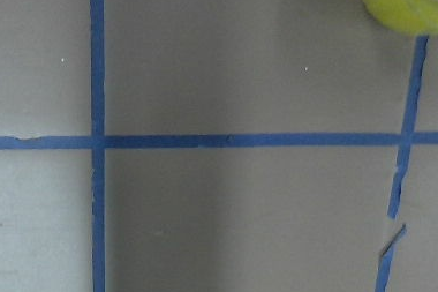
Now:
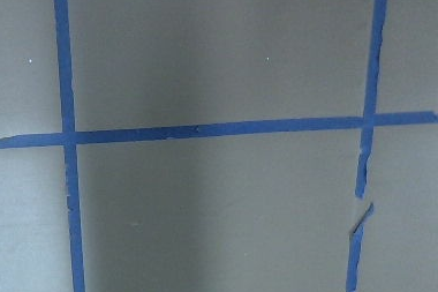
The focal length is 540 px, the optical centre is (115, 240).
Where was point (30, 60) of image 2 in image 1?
[62, 61]
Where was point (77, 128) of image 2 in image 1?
[106, 132]
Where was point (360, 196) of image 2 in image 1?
[392, 216]
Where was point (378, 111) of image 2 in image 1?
[417, 129]
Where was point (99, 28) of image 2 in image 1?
[135, 31]
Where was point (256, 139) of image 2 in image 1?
[289, 152]
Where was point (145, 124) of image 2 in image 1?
[176, 131]
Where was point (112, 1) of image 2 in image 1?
[149, 5]
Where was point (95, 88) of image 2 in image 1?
[126, 92]
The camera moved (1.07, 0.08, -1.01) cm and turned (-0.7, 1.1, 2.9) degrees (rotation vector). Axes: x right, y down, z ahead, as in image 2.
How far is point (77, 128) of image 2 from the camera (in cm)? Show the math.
Same point in image 1: (106, 132)
Lens distortion: small
Without the rotation = (106, 132) rotated by (0.7, -1.1, -2.9) degrees = (90, 126)
Disparity in x = 90 − 77 = 13 px
Pixels from centre = 90 − 115 = -25 px
Depth = (focal length × move right − pixels from centre × move ahead) ÷ disparity = (540 × 1.07 − (-25) × (-1.01)) ÷ 13 = (577.8 − 25.25) ÷ 13 = 552.55 ÷ 13 = 42.5 cm
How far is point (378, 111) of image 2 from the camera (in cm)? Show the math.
Same point in image 1: (417, 129)
Lens distortion: small
Without the rotation = (417, 129) rotated by (0.7, -1.1, -2.9) degrees = (398, 109)
Disparity in x = 398 − 378 = 20 px
Pixels from centre = 398 − 115 = 283 px
Depth = (focal length × move right − pixels from centre × move ahead) ÷ disparity = (540 × 1.07 − 283 × (-1.01)) ÷ 20 = (577.8 − (-285.83)) ÷ 20 = 863.63 ÷ 20 = 43.2 cm
